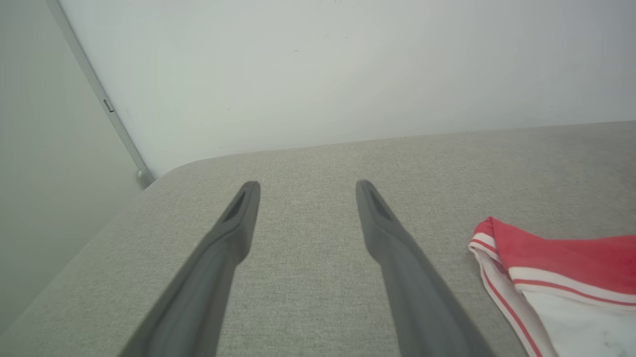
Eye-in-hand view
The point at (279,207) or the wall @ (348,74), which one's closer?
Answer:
The point at (279,207)
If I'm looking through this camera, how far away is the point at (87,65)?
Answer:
0.609 m
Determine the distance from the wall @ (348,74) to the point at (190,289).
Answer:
0.602 m
